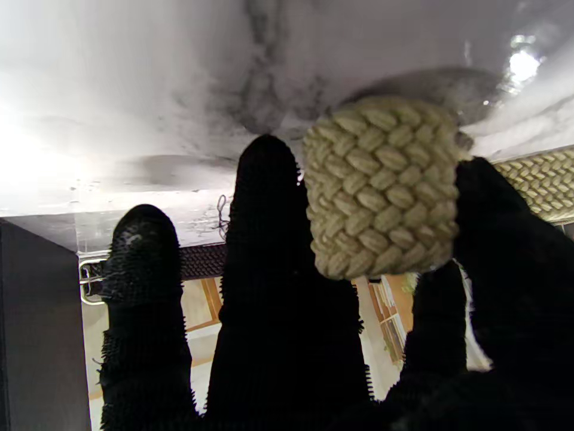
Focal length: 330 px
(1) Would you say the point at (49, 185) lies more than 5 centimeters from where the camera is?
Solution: Yes.
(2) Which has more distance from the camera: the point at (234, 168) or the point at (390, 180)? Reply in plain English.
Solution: Measured from the camera, the farther of the point at (390, 180) and the point at (234, 168) is the point at (234, 168).
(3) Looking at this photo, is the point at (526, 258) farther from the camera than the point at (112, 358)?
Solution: No.
